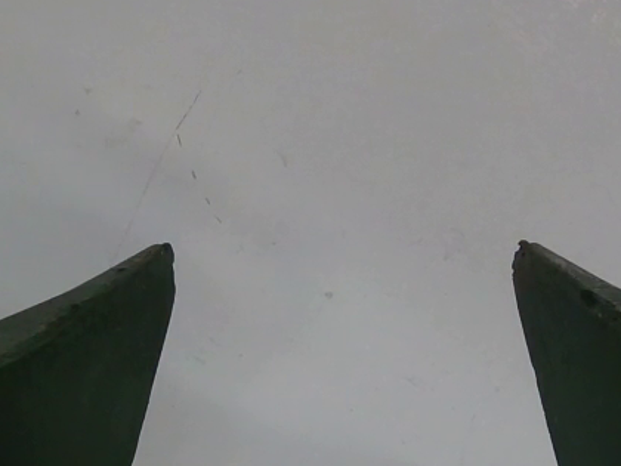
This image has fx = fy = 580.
[request] Can you tell how far point (398, 375) is from the camera?
[reply] 33.5cm.
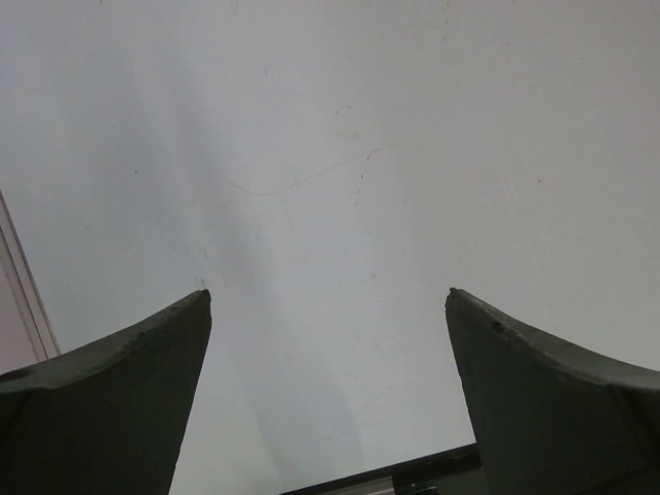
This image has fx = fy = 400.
[request] Can you tell how far point (380, 205) is from the camera?
[reply] 39.0cm.
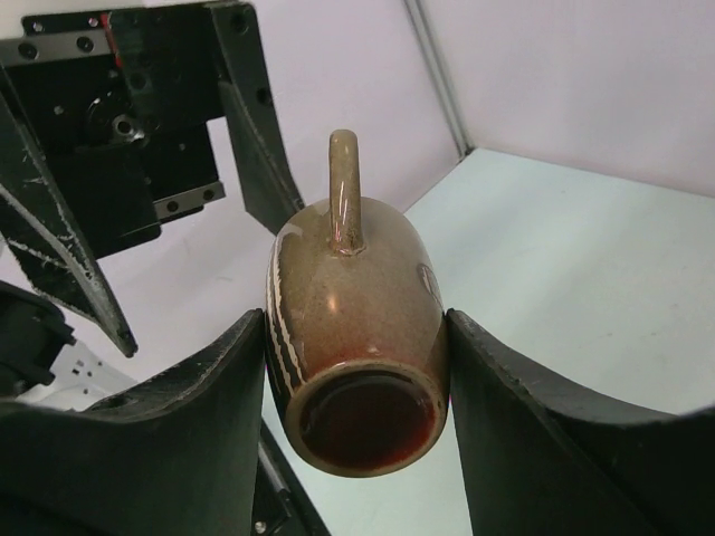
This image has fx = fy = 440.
[request] Can you tell how far point (690, 228) is from the camera?
[reply] 60.2cm.
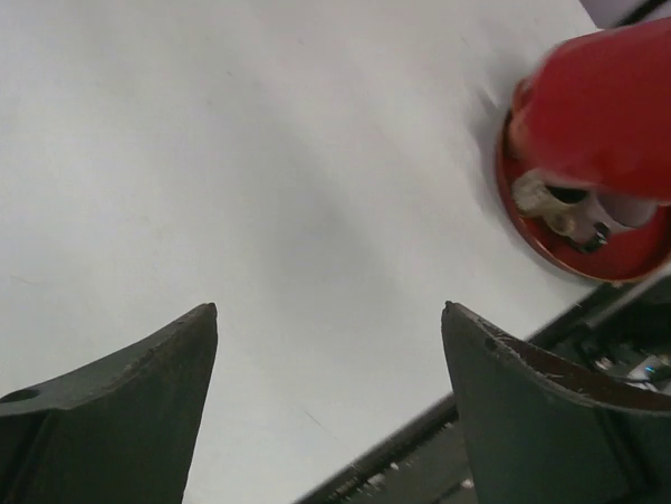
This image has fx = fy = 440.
[request] Can you tell how far point (279, 189) is from the camera?
[reply] 50.3cm.
